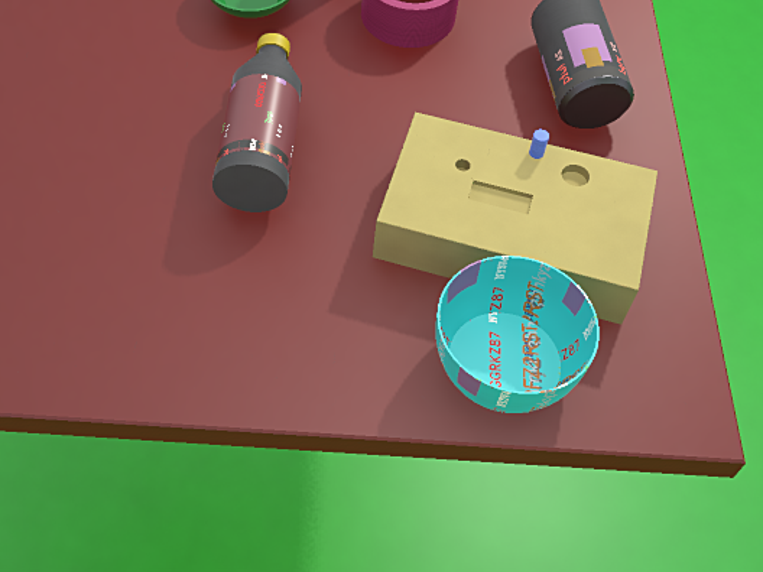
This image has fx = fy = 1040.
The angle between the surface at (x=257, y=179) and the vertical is 0°.
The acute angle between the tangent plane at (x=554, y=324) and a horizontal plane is 65°.
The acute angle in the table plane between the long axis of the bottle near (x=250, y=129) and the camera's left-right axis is 87°.
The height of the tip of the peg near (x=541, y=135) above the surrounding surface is 2.2 centimetres.
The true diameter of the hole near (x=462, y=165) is 1.3 centimetres.
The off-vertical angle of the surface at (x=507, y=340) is 90°.
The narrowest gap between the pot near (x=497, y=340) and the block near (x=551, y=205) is 0.4 centimetres.
